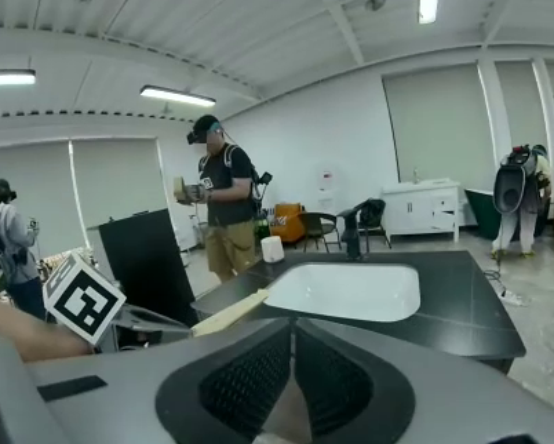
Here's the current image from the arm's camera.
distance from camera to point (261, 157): 386.1 centimetres
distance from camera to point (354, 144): 297.9 centimetres
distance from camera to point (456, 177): 239.2 centimetres
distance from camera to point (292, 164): 357.2 centimetres
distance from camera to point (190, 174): 436.3 centimetres
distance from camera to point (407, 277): 54.1 centimetres
